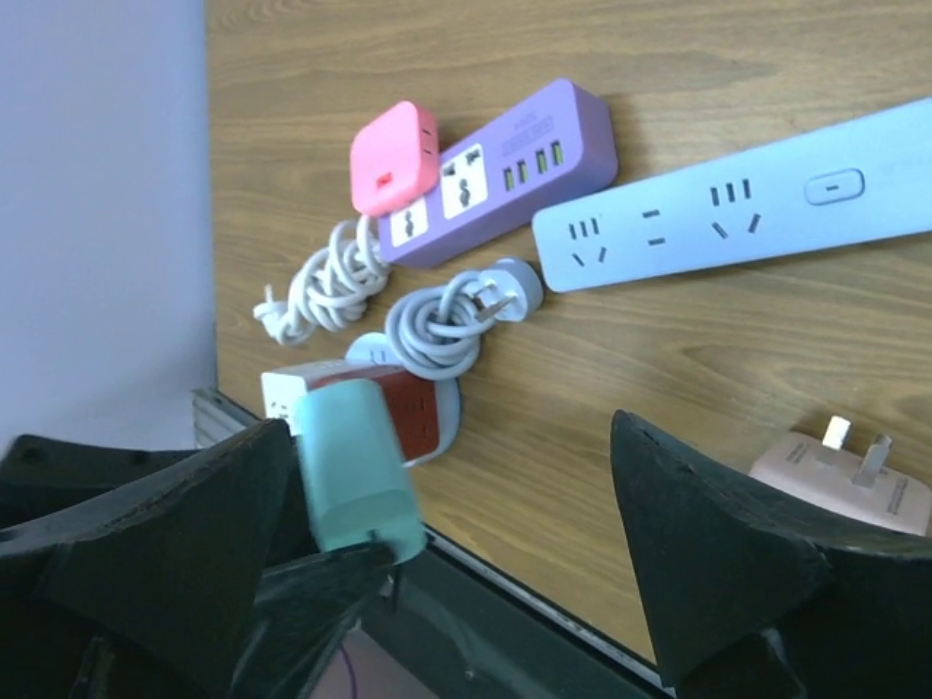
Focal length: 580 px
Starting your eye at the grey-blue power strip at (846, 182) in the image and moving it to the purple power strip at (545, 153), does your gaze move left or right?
left
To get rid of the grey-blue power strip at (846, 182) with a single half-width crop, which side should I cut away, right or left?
right
